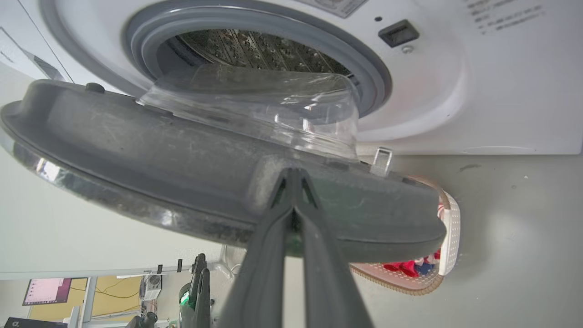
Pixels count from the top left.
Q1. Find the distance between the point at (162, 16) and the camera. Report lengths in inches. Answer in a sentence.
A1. The range from the camera to the point at (162, 16) is 7.4 in.

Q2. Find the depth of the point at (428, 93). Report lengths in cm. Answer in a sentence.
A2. In camera coordinates, the point at (428, 93) has a depth of 26.1 cm.

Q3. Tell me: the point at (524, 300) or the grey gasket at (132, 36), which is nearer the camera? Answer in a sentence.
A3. Depth-wise, of the point at (524, 300) and the grey gasket at (132, 36), the nearer is the grey gasket at (132, 36).

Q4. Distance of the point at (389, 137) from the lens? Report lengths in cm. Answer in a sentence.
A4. Relative to the camera, the point at (389, 137) sits at a depth of 42.0 cm.

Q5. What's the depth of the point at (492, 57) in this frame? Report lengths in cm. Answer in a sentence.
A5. The point at (492, 57) lies at roughly 15.5 cm from the camera.

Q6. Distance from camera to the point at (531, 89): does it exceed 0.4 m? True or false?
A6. False.

